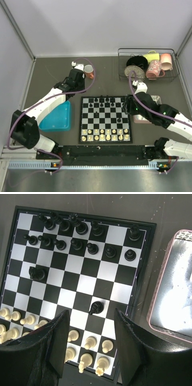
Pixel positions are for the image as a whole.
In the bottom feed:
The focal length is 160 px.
the black knight at pixel <36, 273> depth:
0.32 m
